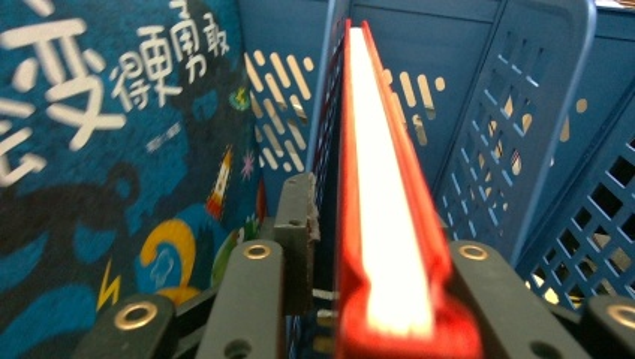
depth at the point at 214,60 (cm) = 17
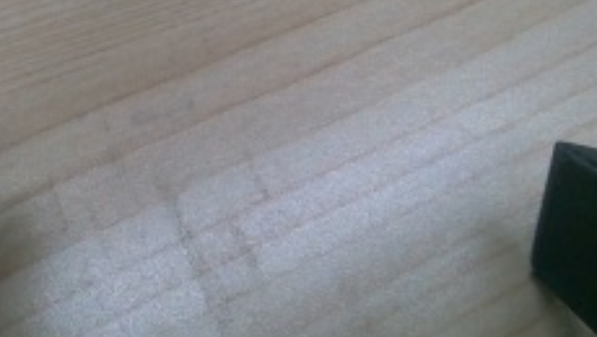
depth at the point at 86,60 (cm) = 11
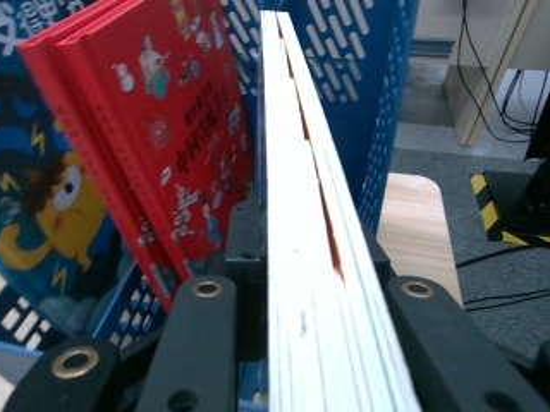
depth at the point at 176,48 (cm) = 23
